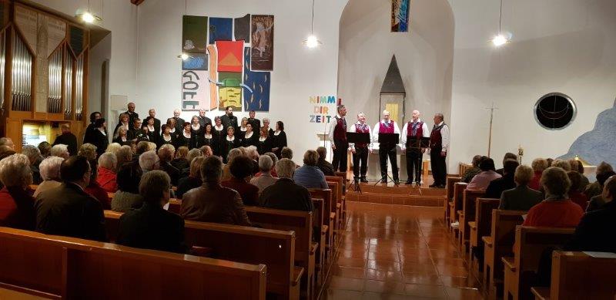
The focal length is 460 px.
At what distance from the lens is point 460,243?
4.99m

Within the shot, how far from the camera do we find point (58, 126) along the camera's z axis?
28.7 feet

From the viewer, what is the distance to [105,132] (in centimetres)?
892

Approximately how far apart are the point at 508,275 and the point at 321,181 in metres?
1.95

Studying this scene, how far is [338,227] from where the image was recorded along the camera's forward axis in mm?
5418

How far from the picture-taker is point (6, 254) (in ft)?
6.88

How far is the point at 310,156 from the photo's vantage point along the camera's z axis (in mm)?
4496

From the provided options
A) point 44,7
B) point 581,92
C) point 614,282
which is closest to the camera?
point 614,282

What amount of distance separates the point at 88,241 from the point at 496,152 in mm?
8959

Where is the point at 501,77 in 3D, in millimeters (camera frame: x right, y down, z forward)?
(3959, -1480, 9312)

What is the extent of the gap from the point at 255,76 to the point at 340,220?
205 inches

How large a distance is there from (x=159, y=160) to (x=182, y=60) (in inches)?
263

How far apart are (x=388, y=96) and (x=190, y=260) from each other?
8.97 meters

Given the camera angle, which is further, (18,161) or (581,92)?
(581,92)

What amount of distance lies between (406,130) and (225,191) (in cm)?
660

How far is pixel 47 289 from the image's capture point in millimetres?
2023

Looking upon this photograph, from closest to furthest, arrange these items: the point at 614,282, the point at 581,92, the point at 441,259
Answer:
the point at 614,282 → the point at 441,259 → the point at 581,92

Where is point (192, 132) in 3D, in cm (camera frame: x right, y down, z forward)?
(-237, -36, 937)

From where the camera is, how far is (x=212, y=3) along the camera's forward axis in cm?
1012

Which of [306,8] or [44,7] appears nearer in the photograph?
[44,7]

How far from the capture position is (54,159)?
3.04 metres

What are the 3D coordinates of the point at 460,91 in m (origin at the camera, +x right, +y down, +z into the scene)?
(3.15, -1.21, 9.42)

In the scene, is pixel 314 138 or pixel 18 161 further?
pixel 314 138
